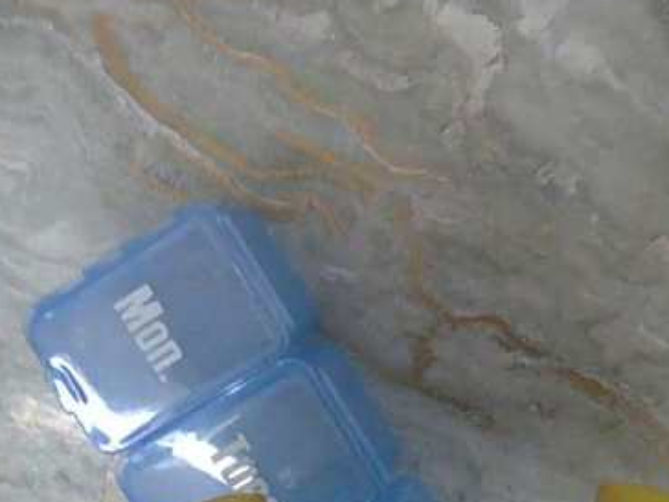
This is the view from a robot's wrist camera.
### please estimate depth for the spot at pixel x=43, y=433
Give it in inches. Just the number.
5.9

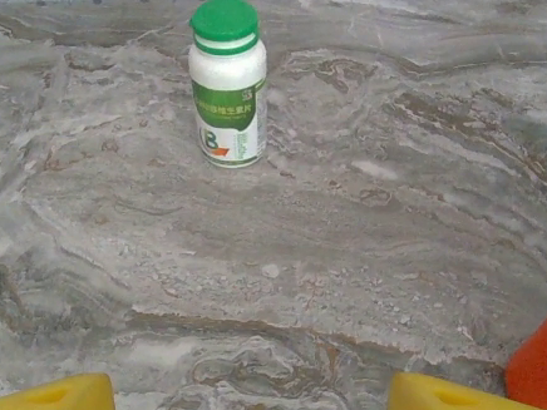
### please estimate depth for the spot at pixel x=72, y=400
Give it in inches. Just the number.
2.9

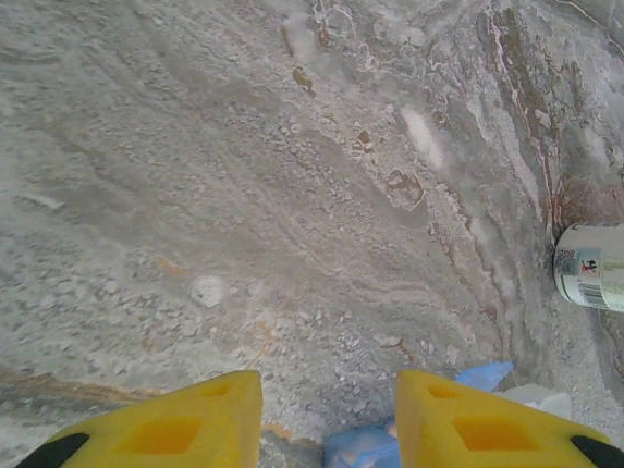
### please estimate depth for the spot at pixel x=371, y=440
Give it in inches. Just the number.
6.4

